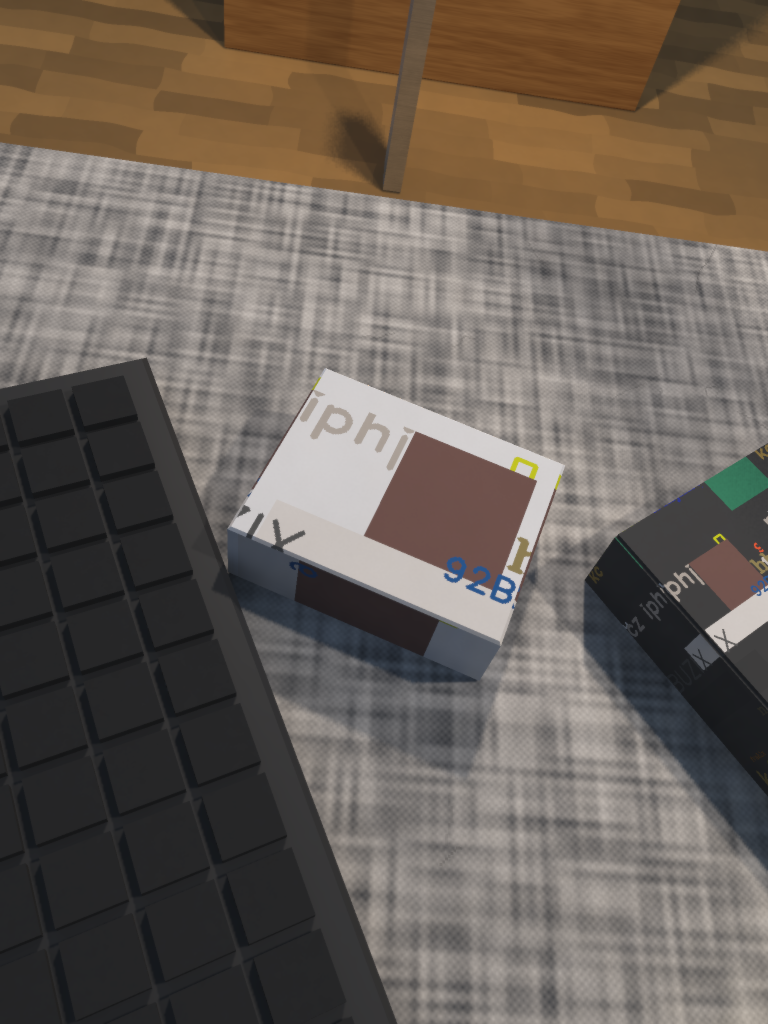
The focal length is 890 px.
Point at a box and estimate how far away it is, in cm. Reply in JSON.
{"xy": [396, 522], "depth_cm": 25.2}
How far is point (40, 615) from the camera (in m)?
0.233
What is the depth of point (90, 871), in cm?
20.2
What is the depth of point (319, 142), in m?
1.529
